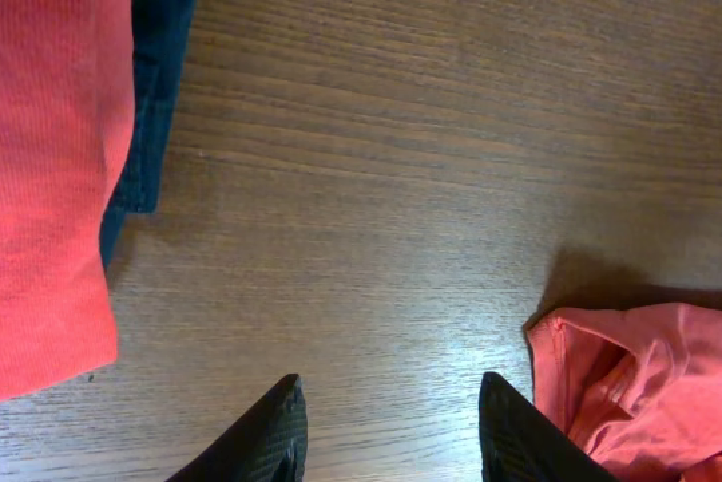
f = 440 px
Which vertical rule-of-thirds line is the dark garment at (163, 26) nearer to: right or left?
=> Left
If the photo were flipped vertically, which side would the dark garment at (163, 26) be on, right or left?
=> Left
